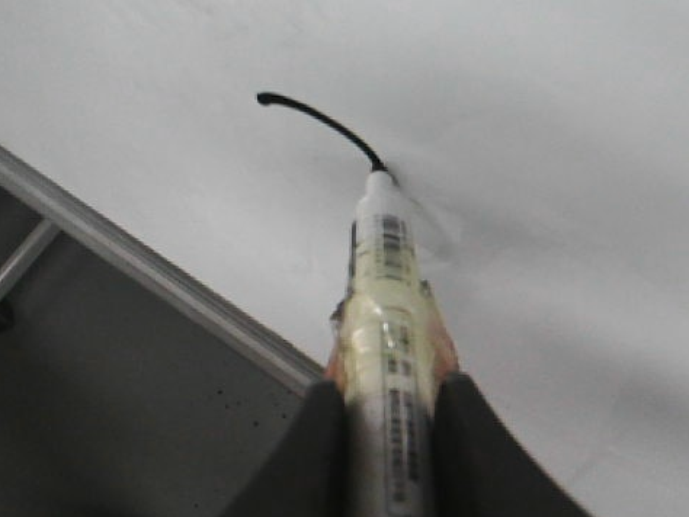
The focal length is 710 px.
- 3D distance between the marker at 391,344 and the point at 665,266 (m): 0.066
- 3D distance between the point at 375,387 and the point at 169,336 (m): 1.106
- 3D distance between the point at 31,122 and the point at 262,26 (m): 0.134
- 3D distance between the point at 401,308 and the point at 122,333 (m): 1.127
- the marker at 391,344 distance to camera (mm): 130
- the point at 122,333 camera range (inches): 47.2
